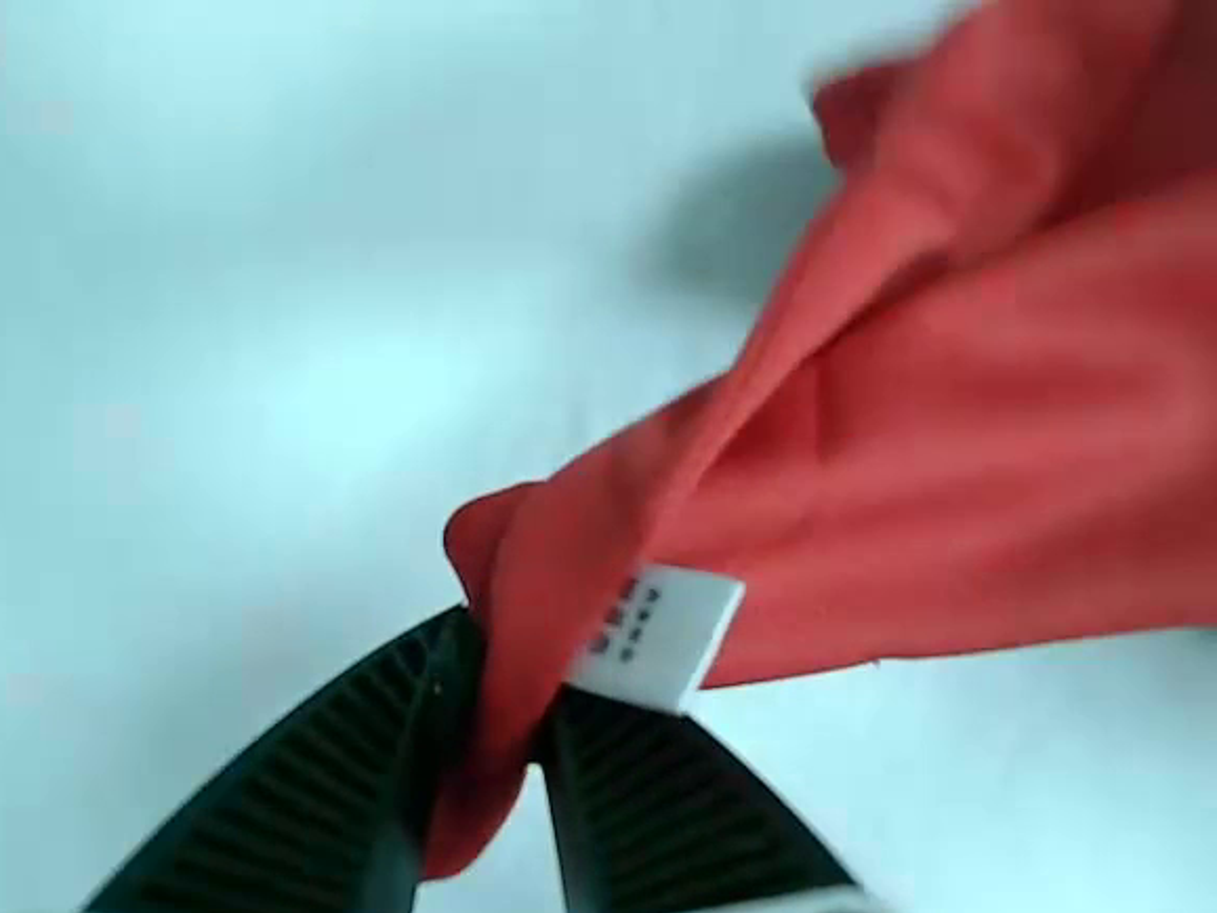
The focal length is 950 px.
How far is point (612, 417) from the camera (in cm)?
25.8
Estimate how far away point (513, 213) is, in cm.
25.1
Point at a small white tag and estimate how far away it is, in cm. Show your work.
Location: (654, 638)
Edges: (616, 613), (712, 661)
Size in pixels = sqrt((712 - 616)^2 + (661 - 613)^2) = 107 px
Real size: about 1.4 cm
Depth = focal length * real size / size in pixels = 950 * 1.4 / 107 = 12.4 cm
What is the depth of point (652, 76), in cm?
24.0
